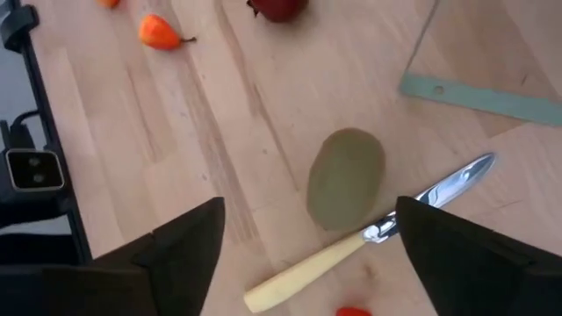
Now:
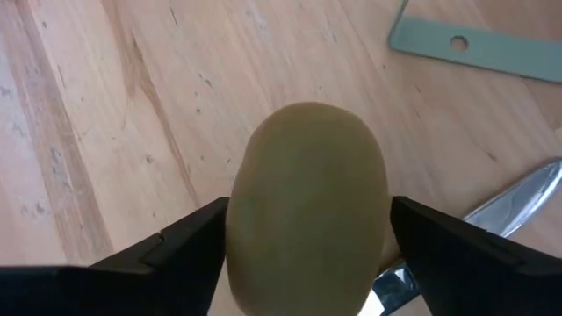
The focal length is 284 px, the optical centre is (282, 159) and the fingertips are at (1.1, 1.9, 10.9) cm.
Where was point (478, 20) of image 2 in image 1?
[451, 77]
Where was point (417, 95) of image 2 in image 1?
[415, 117]
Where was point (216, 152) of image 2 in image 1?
[303, 148]
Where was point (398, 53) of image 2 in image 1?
[404, 95]
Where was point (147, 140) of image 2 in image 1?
[263, 141]
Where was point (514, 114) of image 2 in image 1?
[468, 129]
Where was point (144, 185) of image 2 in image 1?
[262, 165]
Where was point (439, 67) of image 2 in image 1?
[427, 102]
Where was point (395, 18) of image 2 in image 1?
[403, 75]
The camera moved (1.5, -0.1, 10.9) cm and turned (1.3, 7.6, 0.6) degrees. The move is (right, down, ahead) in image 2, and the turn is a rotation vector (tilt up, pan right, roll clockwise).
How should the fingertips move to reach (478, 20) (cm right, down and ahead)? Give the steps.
In image 1: (451, 77)
Lens distortion: small
With the camera's turn undone = (451, 77) rotated by (-1.3, -7.6, -0.6) degrees = (402, 88)
Parallax in x = 402 − 478 = -76 px
Pixels from centre = 402 − 282 = 120 px
Depth = (focal length × move right − pixels from centre × move ahead) ÷ parallax = (284 × 1.5 − 120 × 10.9) ÷ (-76) = (426 − 1308) ÷ (-76) = -882 ÷ (-76) = 11.6 cm
Right of the camera ≈ 8.1 cm
Down from the camera ≈ -5.8 cm
From the fingertips = (right, down, depth) − fingertips = (8.1, -5.8, 11.6) − (1.1, 1.9, 10.9) = (7.0, -7.7, 0.7) cm
Would the fingertips close on that exact spot? no
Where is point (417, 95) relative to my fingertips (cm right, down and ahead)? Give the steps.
In image 1: (415, 117)
Lens distortion: small
With the camera's turn undone = (415, 117) rotated by (-1.3, -7.6, -0.6) degrees = (371, 124)
Parallax in x = 371 − 417 = -46 px
Pixels from centre = 371 − 282 = 89 px
Depth = (focal length × move right − pixels from centre × move ahead) ÷ parallax = (284 × 1.5 − 89 × 10.9) ÷ (-46) = (426 − 970.1) ÷ (-46) = -544.1 ÷ (-46) = 11.8 cm
Right of the camera = (x − centre x) × depth ÷ focal length = (417 − 282) × 11.8 ÷ 284 = 5.6 cm
Down from the camera = (y − centre y) × depth ÷ focal length = (95 − 159) × 11.8 ÷ 284 = -2.7 cm
From the fingertips = (right, down, depth) − fingertips = (5.6, -2.7, 11.8) − (1.1, 1.9, 10.9) = (4.5, -4.6, 0.9) cm
Would the fingertips close on that exact spot? no
